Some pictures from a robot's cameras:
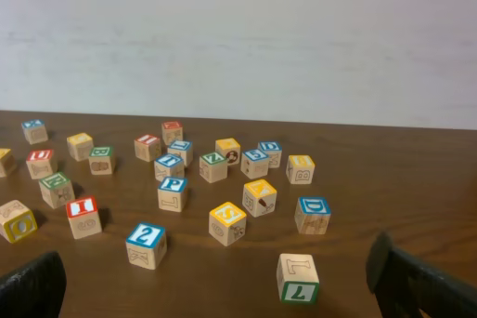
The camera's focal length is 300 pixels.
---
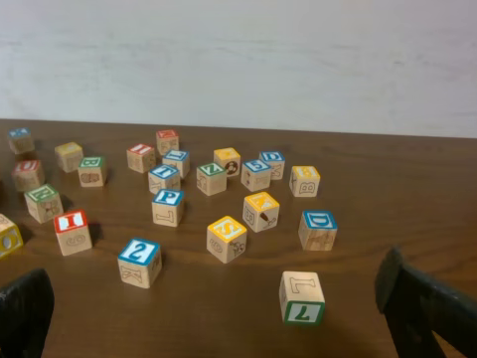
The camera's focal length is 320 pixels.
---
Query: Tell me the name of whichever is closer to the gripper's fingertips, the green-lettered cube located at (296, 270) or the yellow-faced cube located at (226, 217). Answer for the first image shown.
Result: The green-lettered cube
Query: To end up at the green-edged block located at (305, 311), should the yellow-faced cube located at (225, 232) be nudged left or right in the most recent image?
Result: Right
